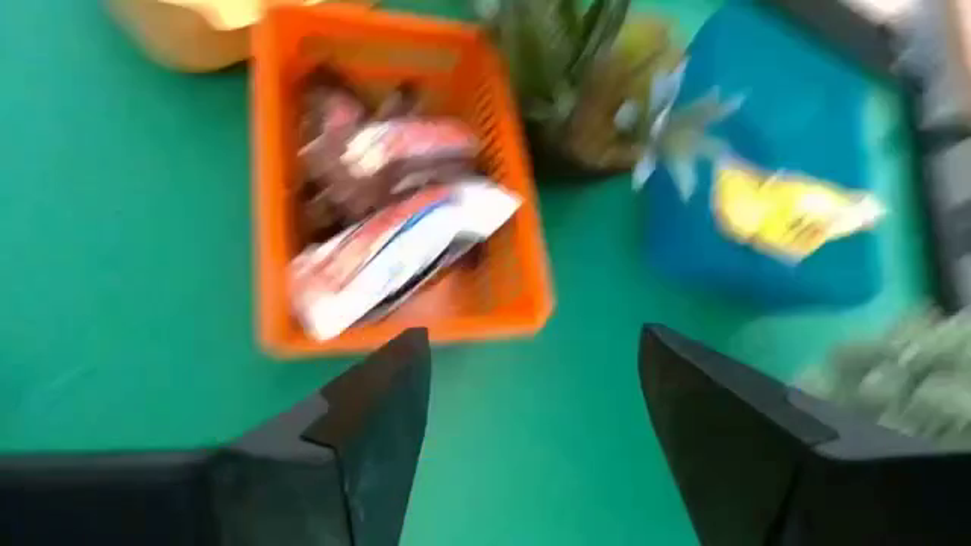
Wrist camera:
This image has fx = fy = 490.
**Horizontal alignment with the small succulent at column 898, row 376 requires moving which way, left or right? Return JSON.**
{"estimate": "right"}

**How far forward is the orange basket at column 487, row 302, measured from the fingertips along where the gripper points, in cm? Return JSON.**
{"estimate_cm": 12.7}

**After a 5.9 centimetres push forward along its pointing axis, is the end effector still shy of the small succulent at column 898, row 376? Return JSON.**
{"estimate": true}

